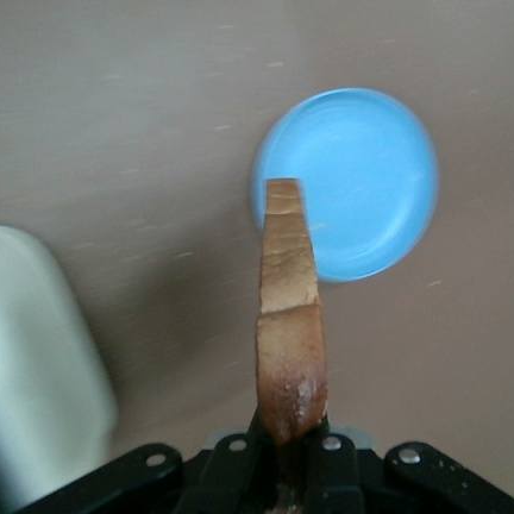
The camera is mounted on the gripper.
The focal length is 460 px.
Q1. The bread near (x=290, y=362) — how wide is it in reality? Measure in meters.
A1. Approximately 0.017 meters.

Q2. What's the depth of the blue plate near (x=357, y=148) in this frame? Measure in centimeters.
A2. Approximately 49.2 centimeters.

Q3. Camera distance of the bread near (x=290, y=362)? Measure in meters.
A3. Approximately 0.123 meters.

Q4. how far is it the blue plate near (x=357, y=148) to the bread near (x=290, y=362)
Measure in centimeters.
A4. Approximately 39.2 centimeters.

